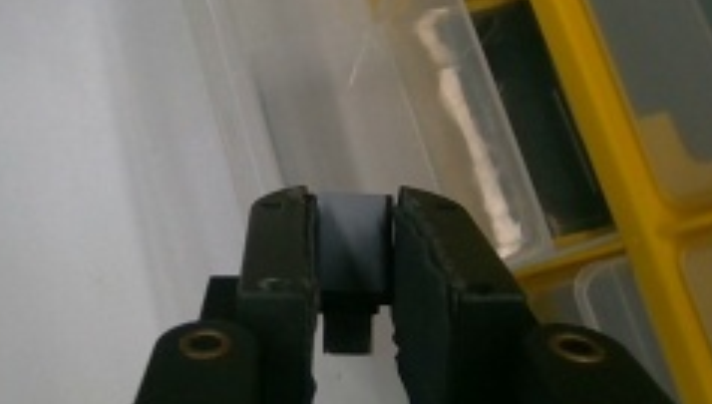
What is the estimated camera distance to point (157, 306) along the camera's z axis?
257mm

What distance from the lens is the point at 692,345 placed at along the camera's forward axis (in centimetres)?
16.6

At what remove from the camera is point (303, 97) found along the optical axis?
0.945 feet

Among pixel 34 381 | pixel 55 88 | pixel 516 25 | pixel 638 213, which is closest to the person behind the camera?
pixel 638 213

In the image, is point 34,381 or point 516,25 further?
point 516,25

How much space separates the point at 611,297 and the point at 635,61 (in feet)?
0.203

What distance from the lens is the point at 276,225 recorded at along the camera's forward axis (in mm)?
87

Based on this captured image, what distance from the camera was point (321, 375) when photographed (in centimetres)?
26.3

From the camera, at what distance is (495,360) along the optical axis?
73 millimetres

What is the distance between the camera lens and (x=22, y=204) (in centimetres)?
25.6

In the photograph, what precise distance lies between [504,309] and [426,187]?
0.706ft

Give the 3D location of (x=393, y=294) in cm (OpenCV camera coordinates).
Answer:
(0.5, 1.3, 9.5)

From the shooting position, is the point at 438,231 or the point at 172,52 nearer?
the point at 438,231

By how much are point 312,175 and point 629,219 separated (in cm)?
13.9

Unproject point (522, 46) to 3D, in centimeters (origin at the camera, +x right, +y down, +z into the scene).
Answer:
(7.4, -7.0, 30.1)

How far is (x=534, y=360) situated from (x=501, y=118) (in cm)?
13.5

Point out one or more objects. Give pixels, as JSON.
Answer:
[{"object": "open drawer", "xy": [327, 43]}]

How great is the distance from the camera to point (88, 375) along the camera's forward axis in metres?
0.247
